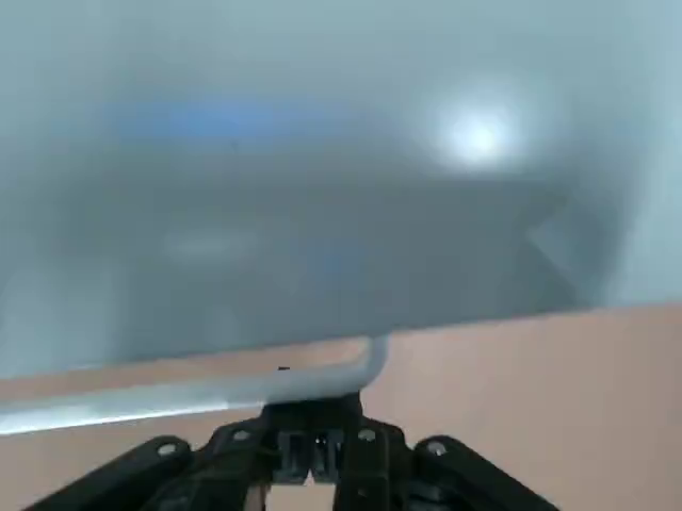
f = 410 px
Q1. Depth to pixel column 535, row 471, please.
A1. 40.4 centimeters

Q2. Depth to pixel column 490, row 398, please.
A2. 39.8 centimeters

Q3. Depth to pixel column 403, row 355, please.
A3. 39.8 centimeters

